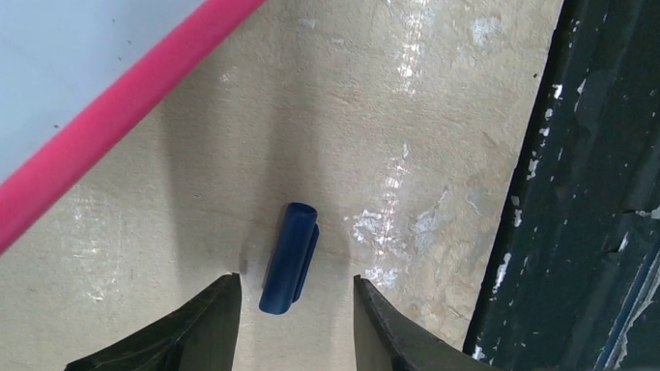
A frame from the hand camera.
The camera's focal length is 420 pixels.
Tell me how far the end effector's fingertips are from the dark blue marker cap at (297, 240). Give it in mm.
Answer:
17
